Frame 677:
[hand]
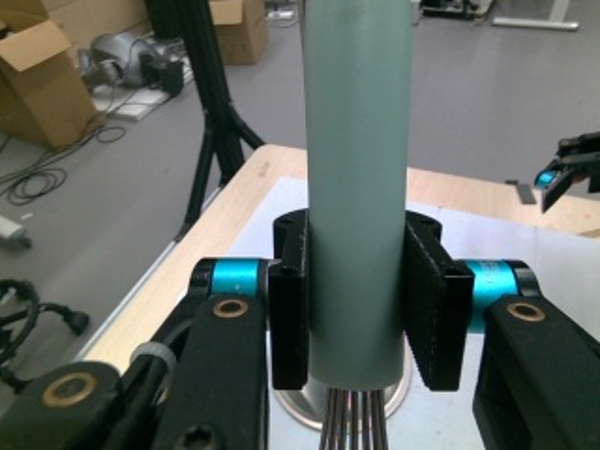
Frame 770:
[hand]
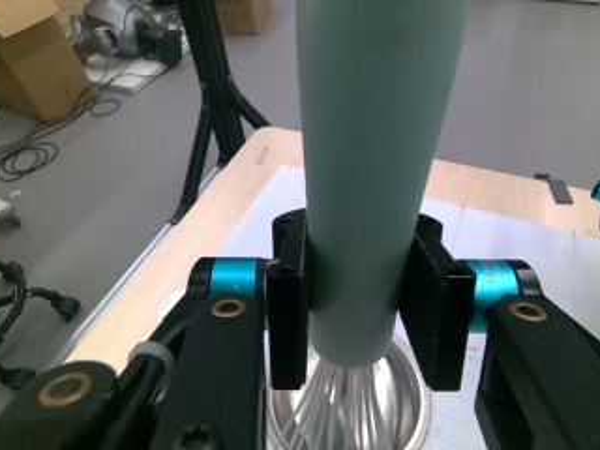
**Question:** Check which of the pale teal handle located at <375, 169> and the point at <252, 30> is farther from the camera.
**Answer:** point at <252, 30>

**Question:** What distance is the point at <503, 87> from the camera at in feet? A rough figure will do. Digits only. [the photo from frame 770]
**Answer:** 6

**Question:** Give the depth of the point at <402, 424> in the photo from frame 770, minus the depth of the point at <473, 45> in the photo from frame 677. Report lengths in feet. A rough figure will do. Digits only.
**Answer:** -7

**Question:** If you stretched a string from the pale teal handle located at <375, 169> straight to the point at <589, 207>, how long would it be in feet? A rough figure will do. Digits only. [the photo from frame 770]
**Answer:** 2

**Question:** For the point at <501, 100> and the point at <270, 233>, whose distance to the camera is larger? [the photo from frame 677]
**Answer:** point at <501, 100>

